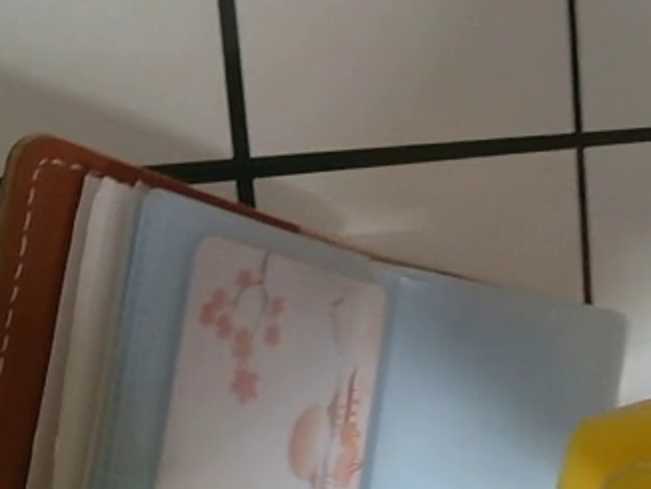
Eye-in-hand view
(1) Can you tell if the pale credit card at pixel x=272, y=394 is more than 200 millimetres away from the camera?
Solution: no
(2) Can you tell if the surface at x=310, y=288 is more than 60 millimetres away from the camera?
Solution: yes
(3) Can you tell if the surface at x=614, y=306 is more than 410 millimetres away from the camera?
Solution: no
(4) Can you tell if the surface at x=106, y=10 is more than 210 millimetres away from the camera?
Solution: no
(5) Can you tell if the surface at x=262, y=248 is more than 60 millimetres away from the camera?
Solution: yes
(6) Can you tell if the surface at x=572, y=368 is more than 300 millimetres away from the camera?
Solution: no
